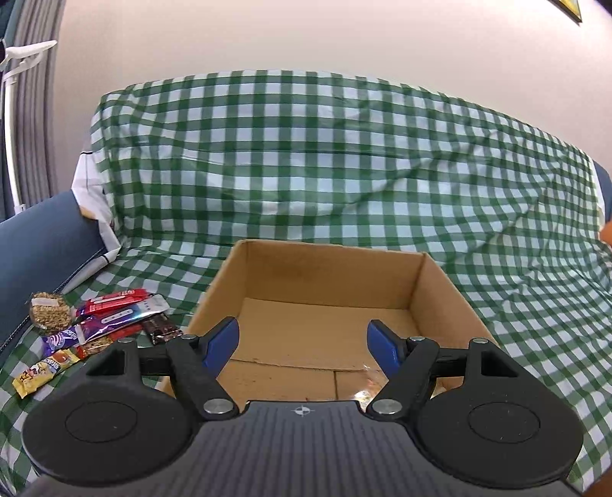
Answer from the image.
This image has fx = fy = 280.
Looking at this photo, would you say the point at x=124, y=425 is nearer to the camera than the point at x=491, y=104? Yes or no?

yes

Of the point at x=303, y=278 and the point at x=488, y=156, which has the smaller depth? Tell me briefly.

That would be the point at x=303, y=278.

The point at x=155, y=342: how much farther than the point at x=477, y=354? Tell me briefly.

I'd say 28.6 cm.

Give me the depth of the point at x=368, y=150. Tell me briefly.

About 61.2 cm.

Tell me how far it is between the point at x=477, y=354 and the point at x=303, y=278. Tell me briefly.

Approximately 35.0 cm.

